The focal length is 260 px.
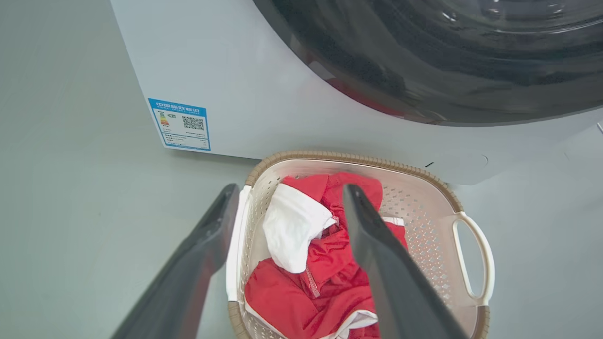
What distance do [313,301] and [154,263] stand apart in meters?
0.227

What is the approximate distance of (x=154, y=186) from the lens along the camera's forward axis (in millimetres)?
396

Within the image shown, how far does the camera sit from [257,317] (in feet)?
0.915

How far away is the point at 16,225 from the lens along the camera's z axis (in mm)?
316

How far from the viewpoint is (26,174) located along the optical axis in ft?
1.131

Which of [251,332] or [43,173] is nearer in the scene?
[251,332]

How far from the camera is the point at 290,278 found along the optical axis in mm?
309

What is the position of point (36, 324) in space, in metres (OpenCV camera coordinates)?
(-0.324, 0.189, 0.277)

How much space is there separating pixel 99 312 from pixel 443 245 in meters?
0.463

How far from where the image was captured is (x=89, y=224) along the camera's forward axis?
1.135ft

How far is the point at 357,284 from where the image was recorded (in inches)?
12.39

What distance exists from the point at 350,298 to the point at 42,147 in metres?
0.491

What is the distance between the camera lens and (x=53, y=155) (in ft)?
1.207

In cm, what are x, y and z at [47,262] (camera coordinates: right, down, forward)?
(-33.6, 12.2, 31.2)

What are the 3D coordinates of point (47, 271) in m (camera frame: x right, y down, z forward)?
(-0.333, 0.133, 0.307)

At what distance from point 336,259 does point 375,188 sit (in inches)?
4.57

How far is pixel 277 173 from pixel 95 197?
0.907 ft

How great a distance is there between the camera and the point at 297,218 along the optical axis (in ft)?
0.947

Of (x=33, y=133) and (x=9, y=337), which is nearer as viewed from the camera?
(x=9, y=337)

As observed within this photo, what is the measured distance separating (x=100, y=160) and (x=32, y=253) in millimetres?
154
